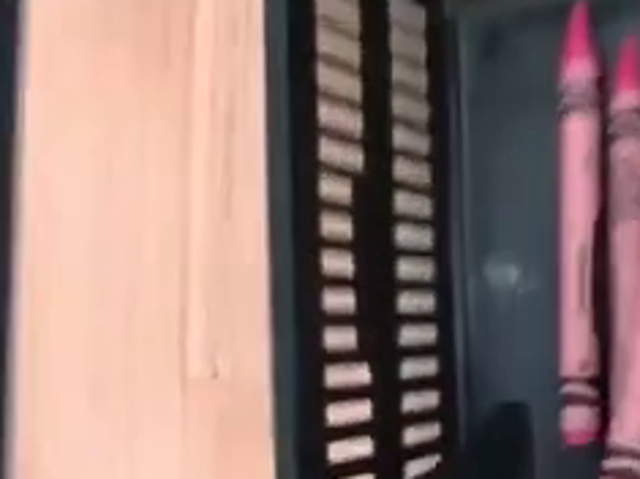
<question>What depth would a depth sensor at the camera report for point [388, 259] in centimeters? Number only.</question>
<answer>17.9</answer>
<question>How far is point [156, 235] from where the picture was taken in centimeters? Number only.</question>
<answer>24.0</answer>
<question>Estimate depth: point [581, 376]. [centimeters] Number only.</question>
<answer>17.3</answer>
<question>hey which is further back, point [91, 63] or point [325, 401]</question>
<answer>point [91, 63]</answer>
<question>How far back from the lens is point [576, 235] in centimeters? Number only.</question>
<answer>17.5</answer>
